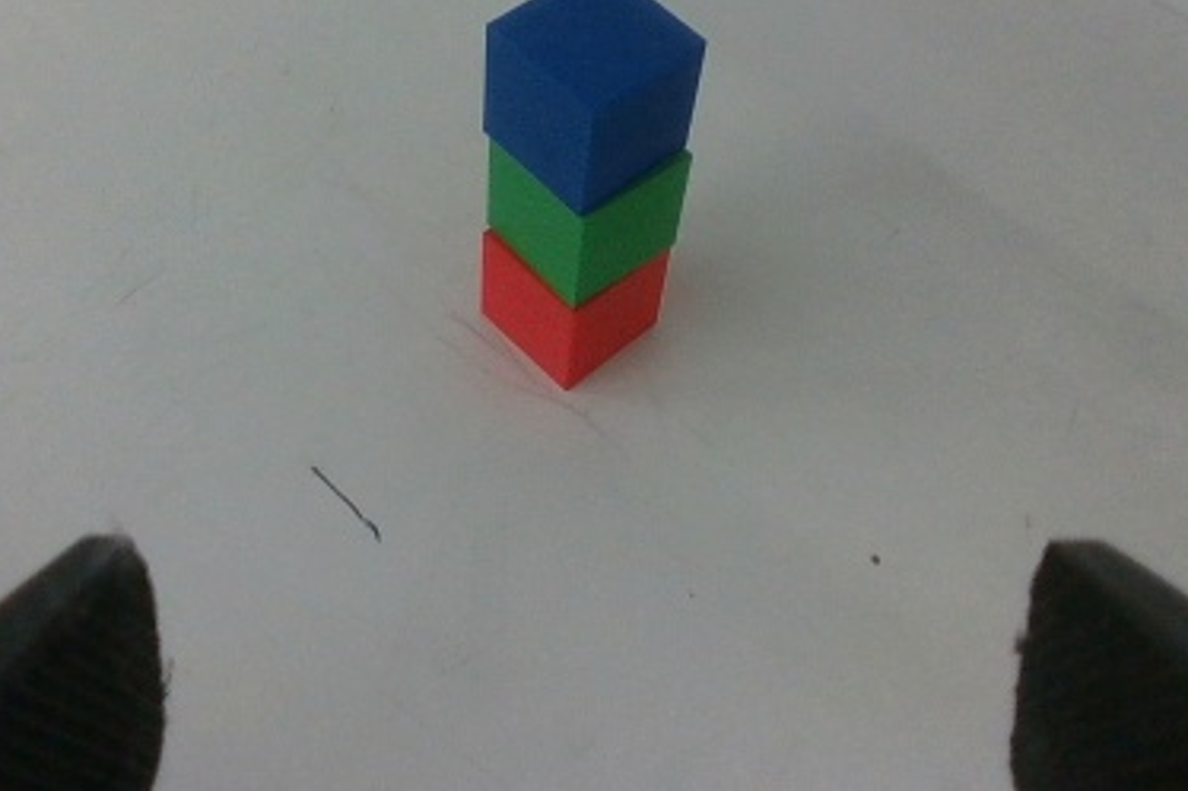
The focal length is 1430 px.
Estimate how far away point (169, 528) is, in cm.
50.6
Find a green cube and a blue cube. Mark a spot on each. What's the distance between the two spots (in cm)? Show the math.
Green cube: at (576, 249), depth ≈ 47.5 cm
Blue cube: at (592, 87), depth ≈ 42.0 cm
Difference across the image ≈ 4.7 cm
Depth difference = 47.5 − 42.0 = 5.5 cm
Total distance = √(difference across the image² + depth difference²) = √(4.7² + 5.5²) = 7.2 cm
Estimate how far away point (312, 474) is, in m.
0.52
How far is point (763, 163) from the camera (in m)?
0.62
